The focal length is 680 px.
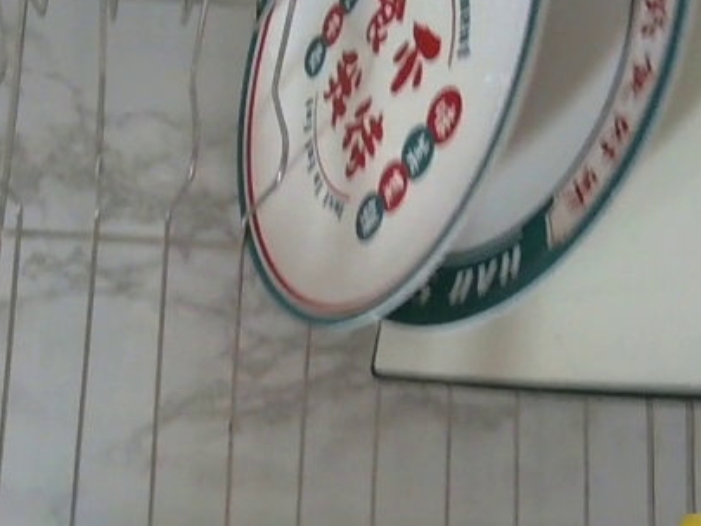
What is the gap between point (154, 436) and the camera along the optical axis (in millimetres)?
294

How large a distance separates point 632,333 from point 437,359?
3.05 inches

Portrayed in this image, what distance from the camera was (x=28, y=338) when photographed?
294 millimetres

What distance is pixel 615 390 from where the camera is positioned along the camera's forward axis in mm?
190

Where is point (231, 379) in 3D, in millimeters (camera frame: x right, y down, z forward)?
(-53, 52, 301)

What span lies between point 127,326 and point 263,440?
7.9 cm

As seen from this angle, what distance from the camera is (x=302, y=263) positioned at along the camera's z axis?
0.25 metres

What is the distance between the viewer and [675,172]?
0.614 ft

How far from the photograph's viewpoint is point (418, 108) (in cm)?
20.9

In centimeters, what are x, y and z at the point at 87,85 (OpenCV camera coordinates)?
(-12.2, -8.2, 31.4)

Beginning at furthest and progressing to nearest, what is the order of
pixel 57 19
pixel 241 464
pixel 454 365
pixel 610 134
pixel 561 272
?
pixel 57 19 → pixel 241 464 → pixel 454 365 → pixel 561 272 → pixel 610 134

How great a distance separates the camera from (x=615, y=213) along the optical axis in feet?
0.66

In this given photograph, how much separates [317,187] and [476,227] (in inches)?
2.58

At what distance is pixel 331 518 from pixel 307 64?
19.4 cm

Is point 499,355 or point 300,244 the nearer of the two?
point 499,355

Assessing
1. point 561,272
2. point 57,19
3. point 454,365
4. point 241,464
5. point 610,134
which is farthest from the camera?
point 57,19

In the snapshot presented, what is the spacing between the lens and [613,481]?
31.0 centimetres

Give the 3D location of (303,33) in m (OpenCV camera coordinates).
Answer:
(-0.019, -0.094, 0.282)

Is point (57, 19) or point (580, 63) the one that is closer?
point (580, 63)

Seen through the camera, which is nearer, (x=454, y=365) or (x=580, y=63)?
(x=580, y=63)

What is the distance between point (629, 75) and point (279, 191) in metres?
0.14

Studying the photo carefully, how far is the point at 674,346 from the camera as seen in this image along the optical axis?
17.7 cm

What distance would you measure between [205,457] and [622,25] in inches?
9.05
